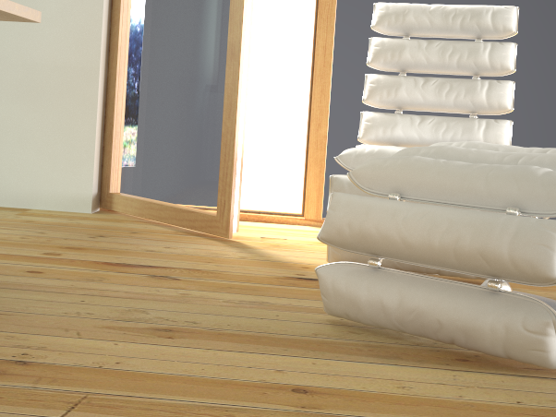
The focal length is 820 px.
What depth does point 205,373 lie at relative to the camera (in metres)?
1.48

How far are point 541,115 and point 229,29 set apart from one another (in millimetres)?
1487

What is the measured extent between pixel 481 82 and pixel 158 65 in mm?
1306

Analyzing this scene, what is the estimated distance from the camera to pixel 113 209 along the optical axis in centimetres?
363

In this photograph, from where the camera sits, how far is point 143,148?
3462 millimetres

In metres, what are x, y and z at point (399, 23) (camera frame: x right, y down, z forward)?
(0.48, -0.74, 3.22)

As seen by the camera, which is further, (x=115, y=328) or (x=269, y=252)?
(x=269, y=252)

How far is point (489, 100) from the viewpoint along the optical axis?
3056 millimetres

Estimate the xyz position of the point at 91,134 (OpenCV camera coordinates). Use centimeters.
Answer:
(-82, -33, 356)

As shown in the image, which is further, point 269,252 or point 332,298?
point 269,252

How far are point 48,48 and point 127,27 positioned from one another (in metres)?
0.36

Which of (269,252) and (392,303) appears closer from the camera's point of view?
(392,303)

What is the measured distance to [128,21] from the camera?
11.6 ft

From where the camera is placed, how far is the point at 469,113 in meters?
3.13

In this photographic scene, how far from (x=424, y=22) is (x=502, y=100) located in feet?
1.46

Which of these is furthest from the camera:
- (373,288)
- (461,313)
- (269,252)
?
(269,252)

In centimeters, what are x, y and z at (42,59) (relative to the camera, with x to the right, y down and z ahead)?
(-104, -65, 354)

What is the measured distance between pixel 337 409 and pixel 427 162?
715 mm

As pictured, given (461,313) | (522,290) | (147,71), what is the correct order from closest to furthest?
1. (461,313)
2. (522,290)
3. (147,71)

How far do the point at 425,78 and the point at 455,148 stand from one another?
119cm

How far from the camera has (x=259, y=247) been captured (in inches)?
116

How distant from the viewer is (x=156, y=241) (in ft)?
9.66

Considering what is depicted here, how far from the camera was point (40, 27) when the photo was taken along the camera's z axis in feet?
11.6
